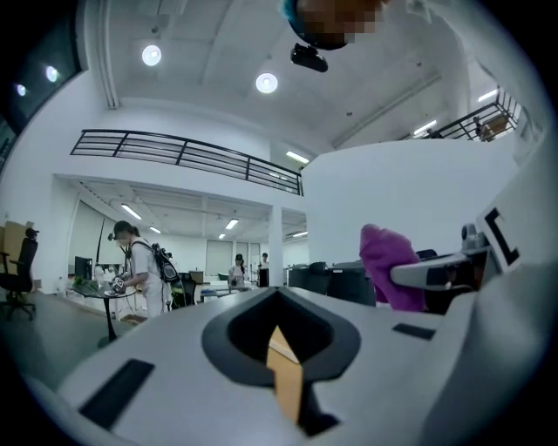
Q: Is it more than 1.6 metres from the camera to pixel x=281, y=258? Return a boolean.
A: true
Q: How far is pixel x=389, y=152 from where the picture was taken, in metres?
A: Estimated at 1.613 metres.
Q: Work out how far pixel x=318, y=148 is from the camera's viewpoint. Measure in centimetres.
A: Roughly 469.0 centimetres from the viewpoint.
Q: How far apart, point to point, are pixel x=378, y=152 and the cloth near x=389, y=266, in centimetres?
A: 260.8 centimetres or so.
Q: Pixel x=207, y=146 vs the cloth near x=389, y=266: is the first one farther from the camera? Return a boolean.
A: true
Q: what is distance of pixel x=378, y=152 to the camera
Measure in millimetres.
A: Roughly 1769 millimetres.
